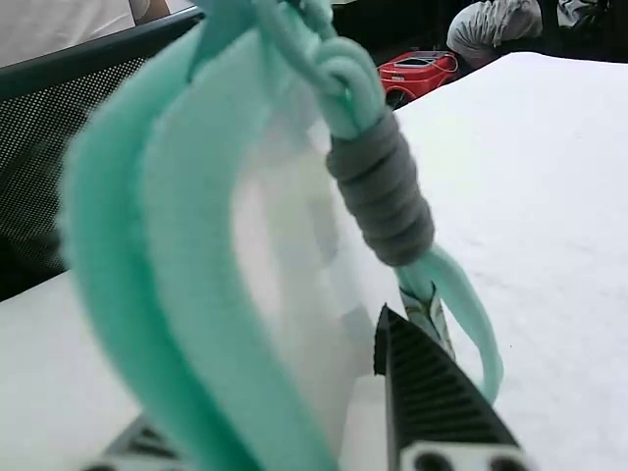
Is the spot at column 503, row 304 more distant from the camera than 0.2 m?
Yes
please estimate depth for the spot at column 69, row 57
Approximately 0.467 m
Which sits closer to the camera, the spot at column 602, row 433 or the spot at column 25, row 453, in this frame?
The spot at column 602, row 433
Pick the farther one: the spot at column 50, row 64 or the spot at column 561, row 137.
The spot at column 50, row 64
